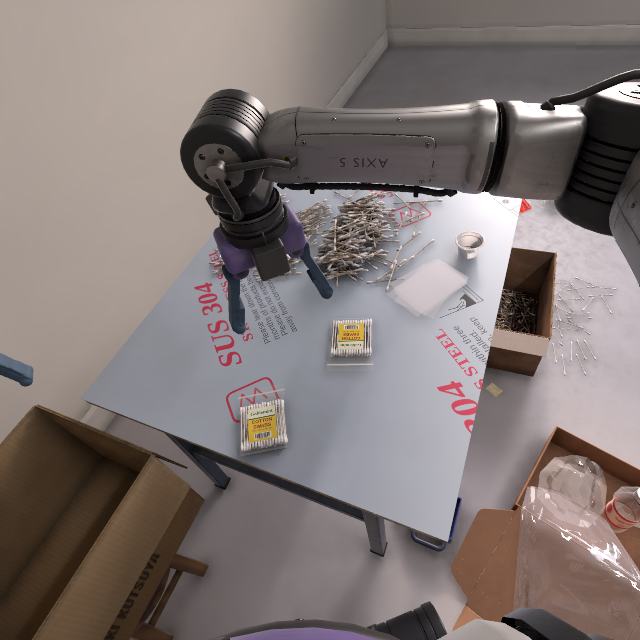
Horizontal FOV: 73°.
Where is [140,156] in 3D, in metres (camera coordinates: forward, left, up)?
(1.266, 0.529, 0.482)

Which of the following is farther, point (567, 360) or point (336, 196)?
point (567, 360)

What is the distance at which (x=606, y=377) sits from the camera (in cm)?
122.5

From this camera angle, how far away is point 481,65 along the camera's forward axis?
2.58 m

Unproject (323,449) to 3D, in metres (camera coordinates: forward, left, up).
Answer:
(0.635, -0.005, -0.192)

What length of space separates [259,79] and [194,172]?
1.61 m

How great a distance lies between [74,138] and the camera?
1069 millimetres

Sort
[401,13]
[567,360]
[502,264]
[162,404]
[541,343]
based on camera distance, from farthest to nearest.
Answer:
1. [401,13]
2. [567,360]
3. [541,343]
4. [502,264]
5. [162,404]

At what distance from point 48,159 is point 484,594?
140.5 centimetres

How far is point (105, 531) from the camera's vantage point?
0.62m

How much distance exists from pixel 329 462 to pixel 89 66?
43.73 inches

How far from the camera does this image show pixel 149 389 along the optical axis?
74.9cm

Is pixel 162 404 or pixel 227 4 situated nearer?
pixel 162 404

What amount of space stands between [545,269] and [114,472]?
4.350 feet

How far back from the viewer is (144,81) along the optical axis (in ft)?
4.01

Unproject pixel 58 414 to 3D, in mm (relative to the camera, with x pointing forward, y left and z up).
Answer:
(768, 468, -169)

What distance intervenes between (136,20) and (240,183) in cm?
113.7

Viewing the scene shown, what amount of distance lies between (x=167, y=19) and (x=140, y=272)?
2.436ft

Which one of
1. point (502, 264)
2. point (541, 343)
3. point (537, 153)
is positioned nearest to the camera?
point (537, 153)

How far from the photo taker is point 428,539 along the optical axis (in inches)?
40.61

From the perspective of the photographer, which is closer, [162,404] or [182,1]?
[162,404]

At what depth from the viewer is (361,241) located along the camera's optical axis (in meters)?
0.84

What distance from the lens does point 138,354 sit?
2.635 ft
